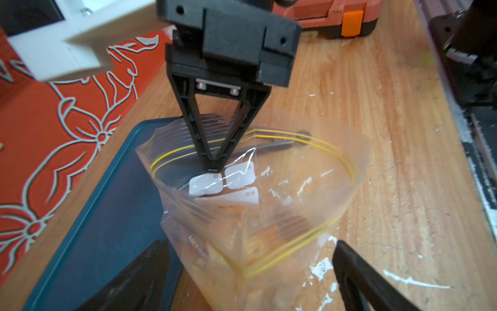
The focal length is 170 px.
Input: distance gripper fingertips→the blue tray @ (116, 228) in m? Answer in JSON.
Output: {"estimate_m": 0.324}
